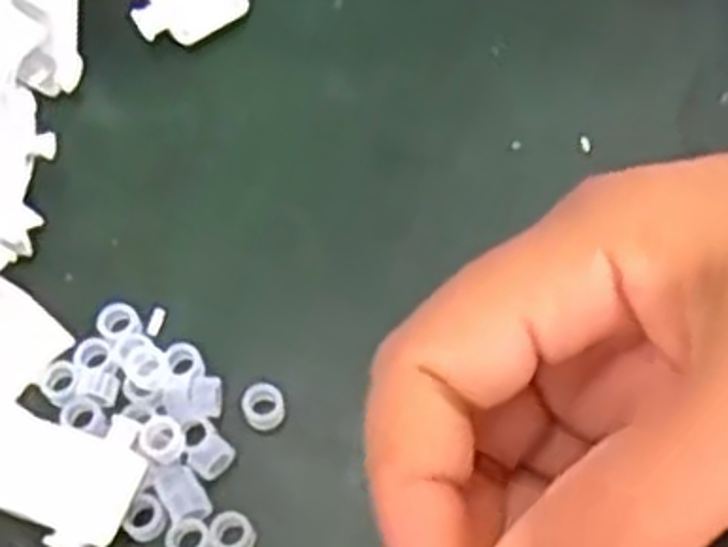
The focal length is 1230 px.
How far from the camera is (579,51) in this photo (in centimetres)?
30.6

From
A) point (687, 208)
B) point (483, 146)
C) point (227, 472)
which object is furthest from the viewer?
point (483, 146)

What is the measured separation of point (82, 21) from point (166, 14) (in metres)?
0.02

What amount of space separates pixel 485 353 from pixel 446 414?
0.040 ft

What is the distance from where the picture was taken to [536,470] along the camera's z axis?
0.779 feet

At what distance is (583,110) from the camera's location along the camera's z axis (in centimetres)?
29.8

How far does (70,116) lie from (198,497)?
10.2 cm

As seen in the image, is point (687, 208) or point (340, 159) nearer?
point (687, 208)

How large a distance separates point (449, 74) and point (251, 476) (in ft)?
0.38

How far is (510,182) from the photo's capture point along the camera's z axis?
0.959 feet

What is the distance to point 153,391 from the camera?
0.887 ft

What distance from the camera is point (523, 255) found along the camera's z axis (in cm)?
20.3

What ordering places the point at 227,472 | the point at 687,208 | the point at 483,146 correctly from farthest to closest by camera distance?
the point at 483,146, the point at 227,472, the point at 687,208

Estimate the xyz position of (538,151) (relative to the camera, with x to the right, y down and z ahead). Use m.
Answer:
(0.042, -0.029, 0.295)

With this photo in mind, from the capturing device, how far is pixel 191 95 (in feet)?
1.02

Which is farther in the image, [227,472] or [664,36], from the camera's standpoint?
[664,36]

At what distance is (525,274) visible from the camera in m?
0.20

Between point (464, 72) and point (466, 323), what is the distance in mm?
121

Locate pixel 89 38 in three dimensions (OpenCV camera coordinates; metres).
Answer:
(-0.065, -0.056, 0.308)

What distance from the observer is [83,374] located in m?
0.28

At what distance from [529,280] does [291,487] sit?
85 mm

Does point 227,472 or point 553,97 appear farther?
point 553,97

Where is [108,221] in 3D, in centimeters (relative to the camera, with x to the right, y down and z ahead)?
(-5.9, -1.2, 29.7)
